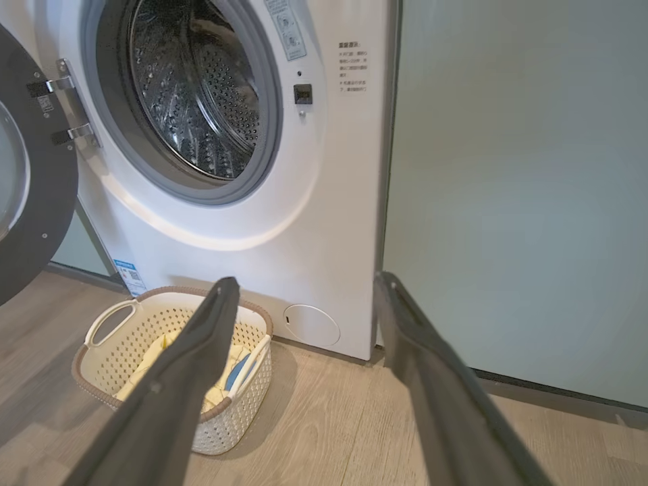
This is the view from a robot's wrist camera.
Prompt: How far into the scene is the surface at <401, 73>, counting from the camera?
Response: Roughly 13.0 inches.

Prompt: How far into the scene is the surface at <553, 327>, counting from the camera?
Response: Roughly 17.5 inches.

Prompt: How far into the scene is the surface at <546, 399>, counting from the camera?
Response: Roughly 21.3 inches.

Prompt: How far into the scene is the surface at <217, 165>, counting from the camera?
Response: Roughly 23.0 inches.

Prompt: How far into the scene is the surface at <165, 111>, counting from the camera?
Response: Roughly 22.2 inches.

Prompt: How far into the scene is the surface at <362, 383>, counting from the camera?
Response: Roughly 24.0 inches.

